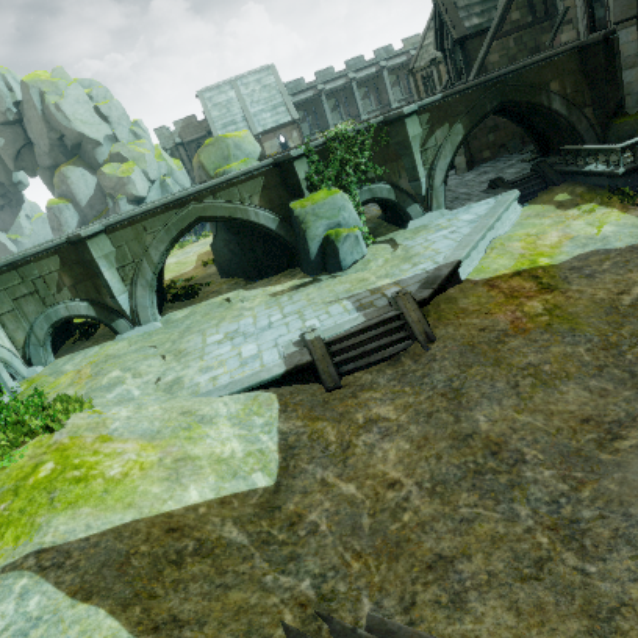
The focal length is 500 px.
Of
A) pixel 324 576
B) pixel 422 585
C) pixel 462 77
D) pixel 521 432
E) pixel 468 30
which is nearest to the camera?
pixel 422 585

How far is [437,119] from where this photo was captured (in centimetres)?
2235

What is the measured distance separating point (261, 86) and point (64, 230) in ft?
81.7

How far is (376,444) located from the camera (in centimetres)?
1122

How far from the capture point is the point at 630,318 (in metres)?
13.4

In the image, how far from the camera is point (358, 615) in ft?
24.5

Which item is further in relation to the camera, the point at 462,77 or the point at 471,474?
the point at 462,77

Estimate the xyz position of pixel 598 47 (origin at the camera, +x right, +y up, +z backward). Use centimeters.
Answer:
(1224, 1187, -2217)

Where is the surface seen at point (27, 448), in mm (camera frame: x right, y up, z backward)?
(-7072, -3141, -12083)

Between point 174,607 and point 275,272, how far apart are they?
17.4 meters

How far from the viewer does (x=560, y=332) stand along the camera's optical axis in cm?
1327

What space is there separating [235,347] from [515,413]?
951cm

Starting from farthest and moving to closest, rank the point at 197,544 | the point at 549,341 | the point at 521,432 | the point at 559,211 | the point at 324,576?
the point at 559,211
the point at 549,341
the point at 521,432
the point at 197,544
the point at 324,576

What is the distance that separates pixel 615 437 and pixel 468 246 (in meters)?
9.89

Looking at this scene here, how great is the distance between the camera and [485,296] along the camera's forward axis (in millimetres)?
15953

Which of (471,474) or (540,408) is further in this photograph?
(540,408)

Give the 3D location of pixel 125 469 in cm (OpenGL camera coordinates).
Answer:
(-429, -336, -1105)

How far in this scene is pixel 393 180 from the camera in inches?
899

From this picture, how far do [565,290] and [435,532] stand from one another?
9.56 metres

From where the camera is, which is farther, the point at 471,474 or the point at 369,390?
the point at 369,390

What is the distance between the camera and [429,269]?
17473 millimetres

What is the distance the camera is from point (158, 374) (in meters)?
17.2

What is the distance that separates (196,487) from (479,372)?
7.16 meters
